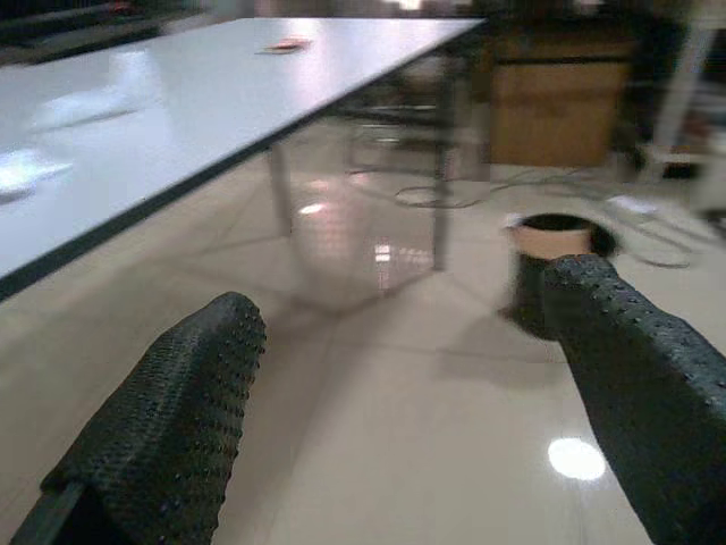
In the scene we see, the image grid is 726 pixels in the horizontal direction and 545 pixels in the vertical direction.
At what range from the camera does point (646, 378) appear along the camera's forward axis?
68 mm

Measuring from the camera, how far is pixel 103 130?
1.782ft

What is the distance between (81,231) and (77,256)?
19 mm

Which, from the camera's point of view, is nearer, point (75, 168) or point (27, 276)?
point (27, 276)

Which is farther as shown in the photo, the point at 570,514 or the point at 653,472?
the point at 570,514

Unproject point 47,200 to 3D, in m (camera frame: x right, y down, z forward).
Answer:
(-0.276, -0.062, 0.395)

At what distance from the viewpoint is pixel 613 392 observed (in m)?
0.08

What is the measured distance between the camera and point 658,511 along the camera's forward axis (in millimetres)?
65

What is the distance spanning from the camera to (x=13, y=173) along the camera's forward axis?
0.41 meters

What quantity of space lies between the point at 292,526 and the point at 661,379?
36.78 inches

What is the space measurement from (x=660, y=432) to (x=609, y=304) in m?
0.02

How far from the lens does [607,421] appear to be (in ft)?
0.26

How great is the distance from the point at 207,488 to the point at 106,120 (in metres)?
0.63

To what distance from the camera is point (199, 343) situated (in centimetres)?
7.4

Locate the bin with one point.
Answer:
(531, 286)

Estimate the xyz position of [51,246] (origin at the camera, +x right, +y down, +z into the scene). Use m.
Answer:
(-0.229, -0.018, 0.332)

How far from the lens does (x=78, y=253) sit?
1.137ft
